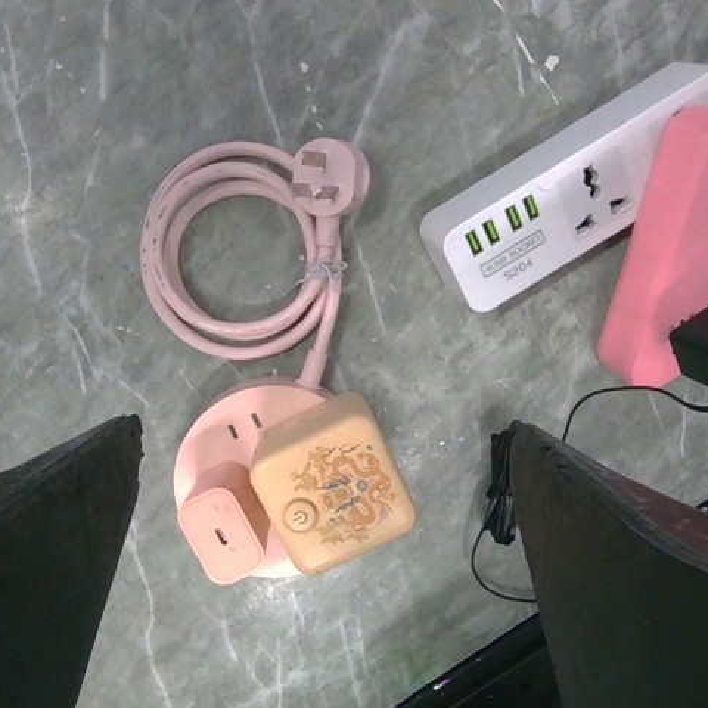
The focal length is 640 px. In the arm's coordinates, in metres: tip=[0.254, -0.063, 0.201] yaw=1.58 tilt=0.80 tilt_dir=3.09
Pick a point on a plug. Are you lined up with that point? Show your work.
Plug: at (331, 162)
Spot straight below the gripper: (317, 361)
Offset right in the picture: about 0.006 m
Offset up in the picture: about 0.095 m
Picture right, in the arm's axes = (cos(yaw), sin(yaw)) = (cos(1.58), sin(1.58)) = (-0.009, 1.000)
Picture up, in the arm's axes = (-sin(yaw), cos(yaw)) = (-1.000, -0.009)
Move = offset right * picture right + offset up * picture up = 0.006 * (-0.009, 1.000) + 0.095 * (-1.000, -0.009) = (-0.095, 0.005) m
New position = tip + move = (0.254, -0.063) + (-0.095, 0.005) = (0.159, -0.058) m
Length of the move = sqrt((-0.095)^2 + 0.005^2) = 0.095 m
Lined up (within 0.02 m)? 0.095 >= 0.02, so no
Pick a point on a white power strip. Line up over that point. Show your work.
White power strip: at (556, 199)
Spot straight below the gripper: (317, 361)
Offset right in the picture: about 0.112 m
Offset up in the picture: about 0.079 m
Picture right, in the arm's axes = (cos(yaw), sin(yaw)) = (cos(1.58), sin(1.58)) = (-0.009, 1.000)
Picture up, in the arm's axes = (-sin(yaw), cos(yaw)) = (-1.000, -0.009)
Move = offset right * picture right + offset up * picture up = 0.112 * (-0.009, 1.000) + 0.079 * (-1.000, -0.009) = (-0.080, 0.111) m
New position = tip + move = (0.254, -0.063) + (-0.080, 0.111) = (0.174, 0.048) m
Length of the move = sqrt((-0.080)^2 + 0.111^2) = 0.137 m
Lined up before moving (within 0.02 m)? 0.137 >= 0.02, so no
